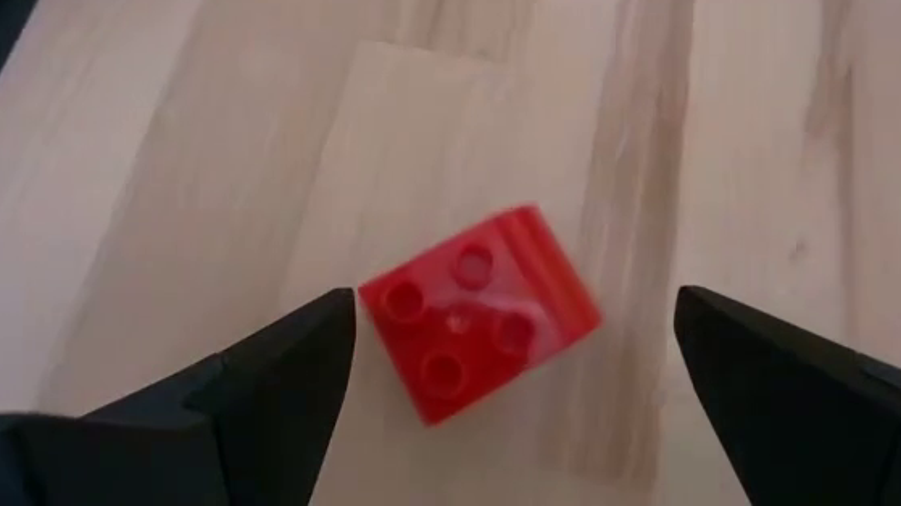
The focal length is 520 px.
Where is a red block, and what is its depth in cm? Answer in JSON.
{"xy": [481, 306], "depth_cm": 10.3}
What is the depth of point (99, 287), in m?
0.12
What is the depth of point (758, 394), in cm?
7.9
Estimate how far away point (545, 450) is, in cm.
11.4
